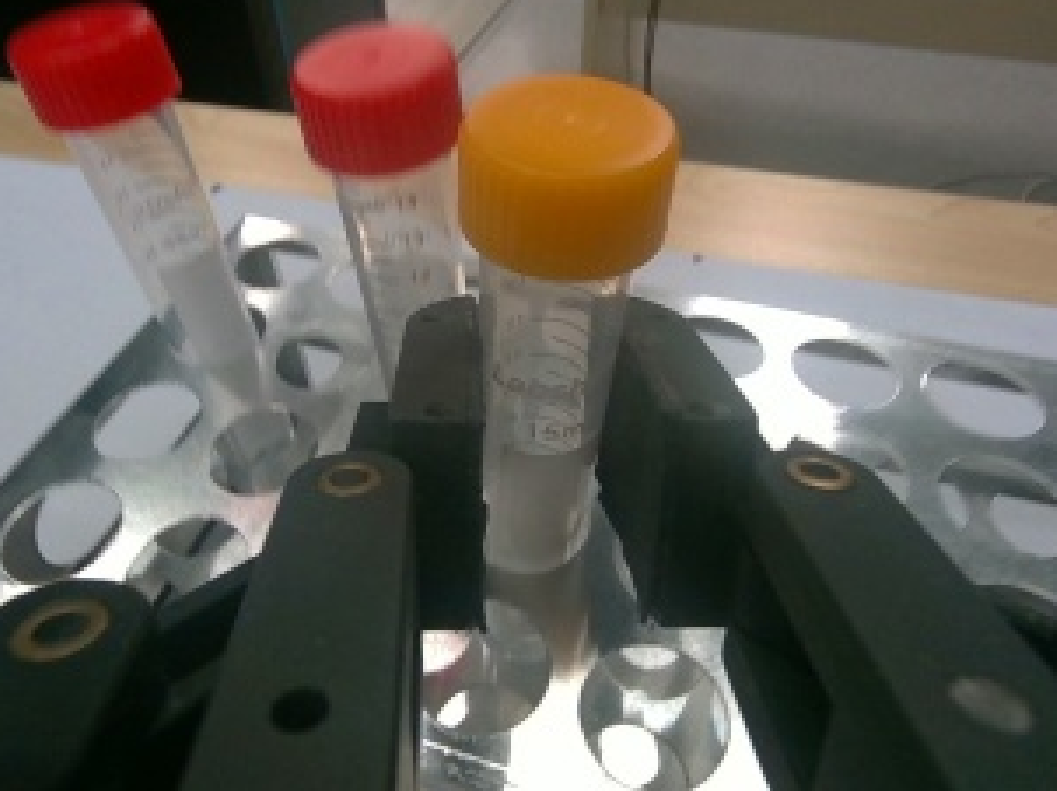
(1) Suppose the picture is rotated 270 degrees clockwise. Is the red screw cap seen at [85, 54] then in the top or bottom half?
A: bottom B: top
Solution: A
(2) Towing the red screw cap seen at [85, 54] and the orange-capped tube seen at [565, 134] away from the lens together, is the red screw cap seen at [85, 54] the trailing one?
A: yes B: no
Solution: B
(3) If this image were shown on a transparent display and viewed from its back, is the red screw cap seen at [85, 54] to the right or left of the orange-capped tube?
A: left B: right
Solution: B
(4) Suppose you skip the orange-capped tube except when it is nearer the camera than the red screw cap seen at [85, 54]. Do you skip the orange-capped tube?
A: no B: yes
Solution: A
